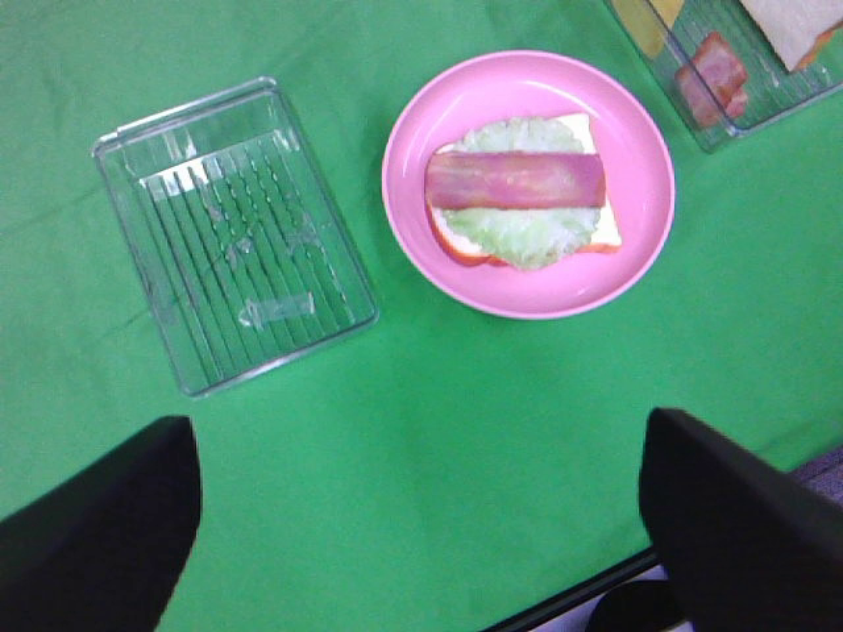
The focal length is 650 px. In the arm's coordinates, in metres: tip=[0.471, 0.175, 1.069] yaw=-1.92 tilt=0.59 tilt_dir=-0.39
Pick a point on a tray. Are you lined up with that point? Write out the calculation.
Tray: pixel (253, 277)
Where the gripper would land: (391, 441)
Offset right in the picture: about -0.102 m
Offset up in the picture: about 0.115 m
Picture right, in the arm's axes = (cos(yaw), sin(yaw)) = (cos(-1.92), sin(-1.92)) = (-0.342, -0.940)
Picture up, in the arm's axes = (-sin(yaw), cos(yaw)) = (0.940, -0.342)
Move = offset right * picture right + offset up * picture up = -0.102 * (-0.342, -0.940) + 0.115 * (0.940, -0.342) = (0.143, 0.057) m
Target = tip + move = (0.471, 0.175) + (0.143, 0.057) = (0.614, 0.232) m
Distance to move = sqrt(0.143^2 + 0.057^2) = 0.154 m
Lined up (within 0.02 m)? 0.154 >= 0.02, so no
